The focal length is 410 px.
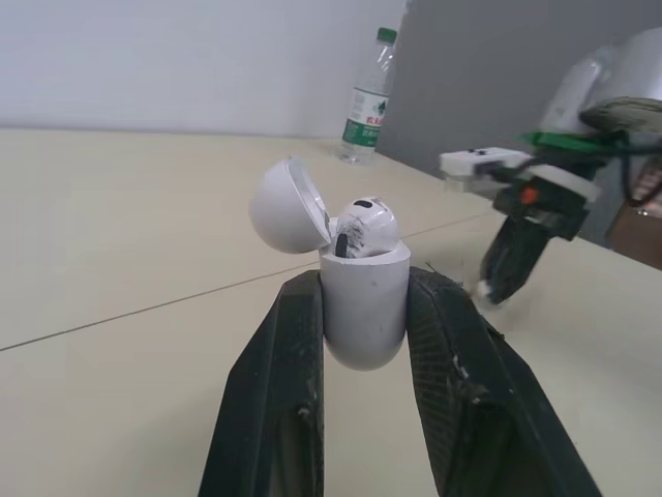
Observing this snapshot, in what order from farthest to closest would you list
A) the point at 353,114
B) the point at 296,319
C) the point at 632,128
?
the point at 353,114, the point at 632,128, the point at 296,319

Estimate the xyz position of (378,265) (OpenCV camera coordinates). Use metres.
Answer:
(0.009, 0.003, 0.081)

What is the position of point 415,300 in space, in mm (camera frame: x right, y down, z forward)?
(17, 11, 84)

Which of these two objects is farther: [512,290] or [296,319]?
[512,290]

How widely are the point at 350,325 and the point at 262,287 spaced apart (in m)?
0.23

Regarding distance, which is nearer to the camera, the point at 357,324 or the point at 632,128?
the point at 357,324

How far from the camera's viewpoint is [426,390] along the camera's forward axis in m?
0.07

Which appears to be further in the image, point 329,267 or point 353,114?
point 353,114

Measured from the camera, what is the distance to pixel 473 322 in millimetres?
70

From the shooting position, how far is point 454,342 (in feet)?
0.22

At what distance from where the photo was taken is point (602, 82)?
0.26 metres

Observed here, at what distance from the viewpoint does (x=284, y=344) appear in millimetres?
68

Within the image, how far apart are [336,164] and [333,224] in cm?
63.1

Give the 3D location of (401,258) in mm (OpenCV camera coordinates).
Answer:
(15, 2, 85)

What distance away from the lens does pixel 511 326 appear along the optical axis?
12.72 inches

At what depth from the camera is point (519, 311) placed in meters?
0.35

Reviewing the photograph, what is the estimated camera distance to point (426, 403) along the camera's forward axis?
73 mm

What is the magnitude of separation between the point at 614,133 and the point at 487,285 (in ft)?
0.45

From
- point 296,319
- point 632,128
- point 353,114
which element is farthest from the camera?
point 353,114

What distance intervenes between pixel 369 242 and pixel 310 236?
12 millimetres

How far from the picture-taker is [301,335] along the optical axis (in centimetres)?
6.9

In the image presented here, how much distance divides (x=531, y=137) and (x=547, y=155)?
0.081ft

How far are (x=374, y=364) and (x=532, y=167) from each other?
247mm
